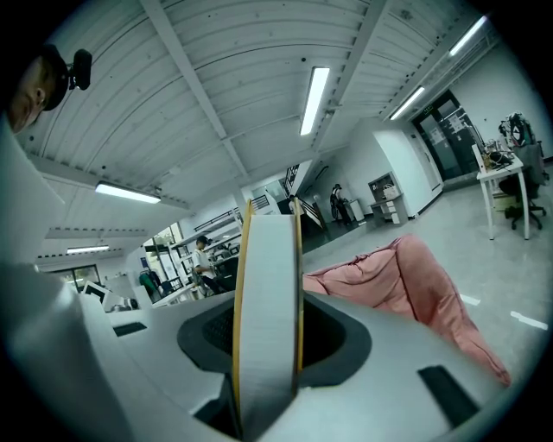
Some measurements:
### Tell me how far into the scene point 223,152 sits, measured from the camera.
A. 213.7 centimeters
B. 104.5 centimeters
A.

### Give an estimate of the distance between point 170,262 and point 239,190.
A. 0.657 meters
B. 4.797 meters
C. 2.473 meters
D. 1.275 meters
B.

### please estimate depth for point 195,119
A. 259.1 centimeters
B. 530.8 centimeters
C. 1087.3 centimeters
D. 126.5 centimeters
D.

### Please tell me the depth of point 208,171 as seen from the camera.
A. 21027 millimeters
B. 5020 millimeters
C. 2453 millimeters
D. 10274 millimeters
C.

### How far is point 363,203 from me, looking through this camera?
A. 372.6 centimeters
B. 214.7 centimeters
A.

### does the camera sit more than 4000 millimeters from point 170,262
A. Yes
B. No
A.

